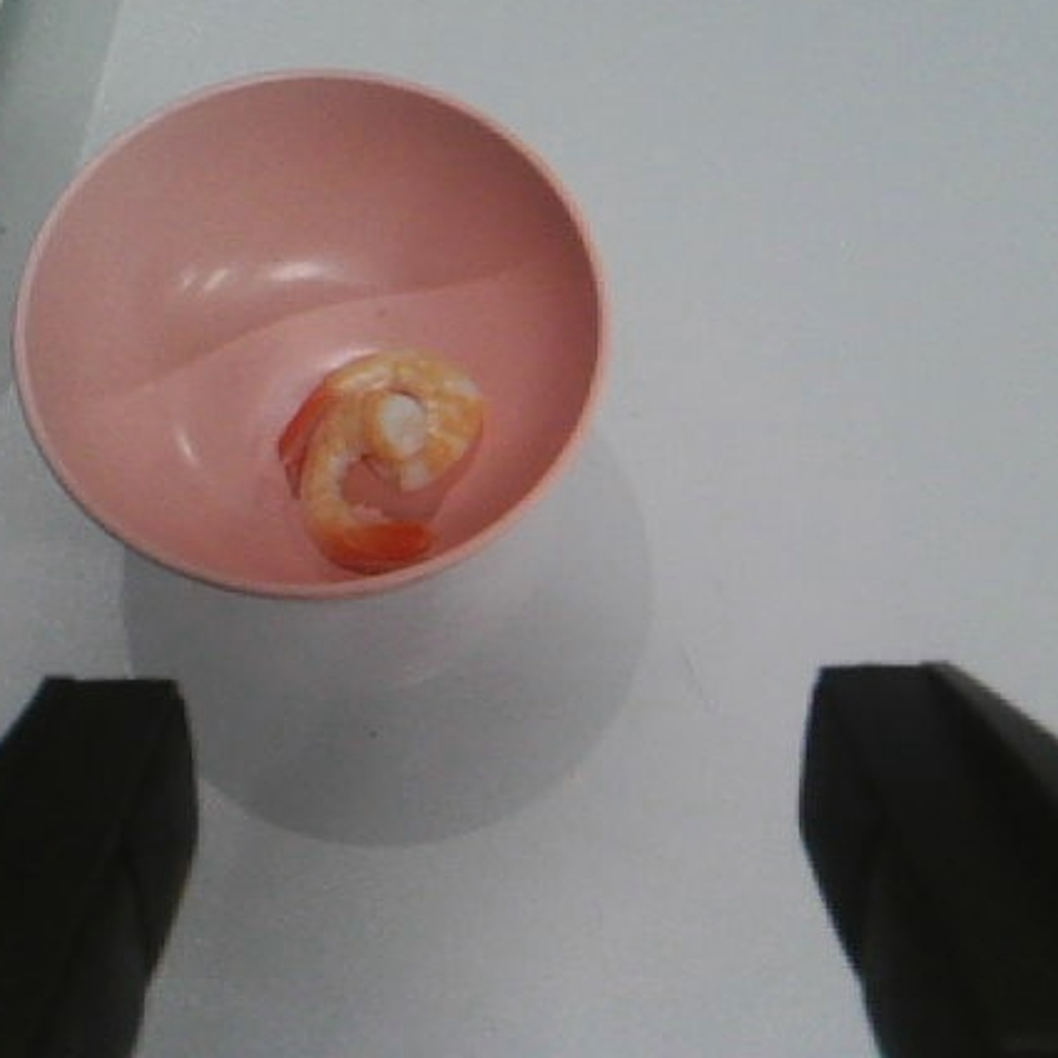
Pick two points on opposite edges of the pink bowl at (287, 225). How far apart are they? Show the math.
True size: about 13.4 cm
Opposite edges: (16, 334), (603, 334)
Apparent size = 603 - 16 = 587 px
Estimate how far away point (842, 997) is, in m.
0.287
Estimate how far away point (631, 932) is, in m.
0.291
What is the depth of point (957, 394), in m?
0.348
